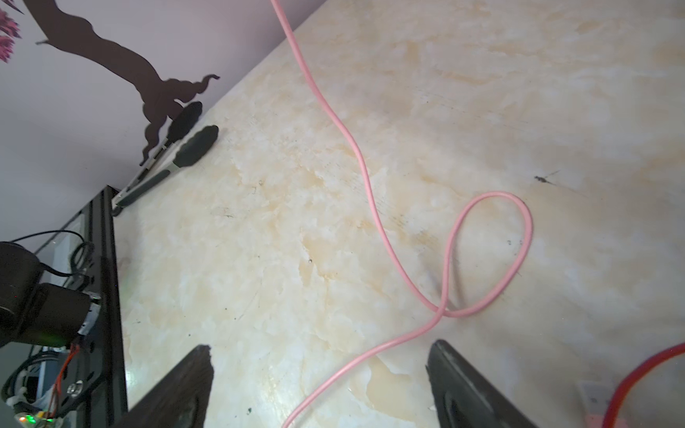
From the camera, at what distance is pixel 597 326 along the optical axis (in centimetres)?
17.5

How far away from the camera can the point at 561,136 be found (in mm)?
239

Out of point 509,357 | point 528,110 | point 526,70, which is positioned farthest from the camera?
point 526,70

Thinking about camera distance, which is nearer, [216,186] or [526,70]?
[526,70]

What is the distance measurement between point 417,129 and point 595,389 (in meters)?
0.232

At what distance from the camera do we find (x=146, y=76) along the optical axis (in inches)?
18.99

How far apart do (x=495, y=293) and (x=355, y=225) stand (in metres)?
0.124

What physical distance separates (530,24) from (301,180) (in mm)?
310

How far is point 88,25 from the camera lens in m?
0.400

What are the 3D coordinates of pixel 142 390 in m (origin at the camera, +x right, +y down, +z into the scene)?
(-0.205, 0.170, 0.257)

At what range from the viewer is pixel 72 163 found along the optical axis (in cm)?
47.4

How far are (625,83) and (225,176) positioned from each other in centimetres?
44.3

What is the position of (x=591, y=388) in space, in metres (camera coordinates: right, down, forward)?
(0.137, 0.090, 0.163)

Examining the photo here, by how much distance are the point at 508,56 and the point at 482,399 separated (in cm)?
34.2

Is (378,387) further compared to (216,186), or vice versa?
(216,186)

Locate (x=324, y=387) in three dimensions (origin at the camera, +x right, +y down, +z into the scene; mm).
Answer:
(-15, 124, 206)

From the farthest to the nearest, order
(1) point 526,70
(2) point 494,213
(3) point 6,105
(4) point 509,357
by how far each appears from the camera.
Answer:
(3) point 6,105, (1) point 526,70, (2) point 494,213, (4) point 509,357

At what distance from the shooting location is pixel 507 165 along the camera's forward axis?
242 mm

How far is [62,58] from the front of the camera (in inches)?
15.70

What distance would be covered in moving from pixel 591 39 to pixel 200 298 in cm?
47.4

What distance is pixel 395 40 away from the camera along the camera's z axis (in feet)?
1.295

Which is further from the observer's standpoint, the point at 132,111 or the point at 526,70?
the point at 132,111

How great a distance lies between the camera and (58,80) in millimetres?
407
